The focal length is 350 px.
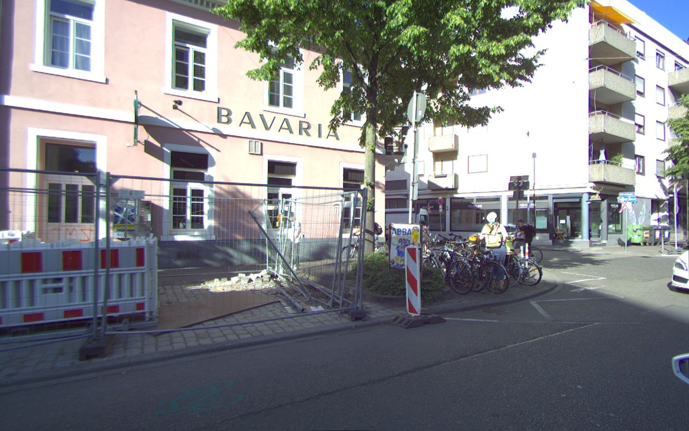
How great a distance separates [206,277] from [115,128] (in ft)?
16.3

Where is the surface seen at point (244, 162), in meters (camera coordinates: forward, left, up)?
(11.77, 3.42, 1.79)

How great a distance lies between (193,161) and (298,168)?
349cm

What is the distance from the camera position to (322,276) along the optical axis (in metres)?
8.28

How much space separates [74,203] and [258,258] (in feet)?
17.7

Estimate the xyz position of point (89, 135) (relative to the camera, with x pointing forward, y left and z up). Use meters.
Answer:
(9.62, 7.02, 2.15)

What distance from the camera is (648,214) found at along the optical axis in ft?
97.8

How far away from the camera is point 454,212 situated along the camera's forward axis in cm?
2999

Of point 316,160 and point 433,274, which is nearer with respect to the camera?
point 433,274

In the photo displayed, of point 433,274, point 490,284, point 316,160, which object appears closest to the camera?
point 433,274

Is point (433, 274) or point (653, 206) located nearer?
point (433, 274)

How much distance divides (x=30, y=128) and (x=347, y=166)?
952 cm

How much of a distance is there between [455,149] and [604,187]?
10305 mm

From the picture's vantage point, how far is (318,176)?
1316 centimetres

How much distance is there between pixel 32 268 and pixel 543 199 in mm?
26549

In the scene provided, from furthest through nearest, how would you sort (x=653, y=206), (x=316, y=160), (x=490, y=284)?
(x=653, y=206) → (x=316, y=160) → (x=490, y=284)

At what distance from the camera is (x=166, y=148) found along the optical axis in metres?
10.6

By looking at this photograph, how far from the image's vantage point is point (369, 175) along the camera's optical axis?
8457 mm

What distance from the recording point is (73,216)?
32.6 feet

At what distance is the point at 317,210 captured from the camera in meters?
13.2

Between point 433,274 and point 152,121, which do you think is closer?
point 433,274

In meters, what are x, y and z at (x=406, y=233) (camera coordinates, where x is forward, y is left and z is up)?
(6.92, -1.15, -0.29)

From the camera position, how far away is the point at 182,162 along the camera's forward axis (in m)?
10.9
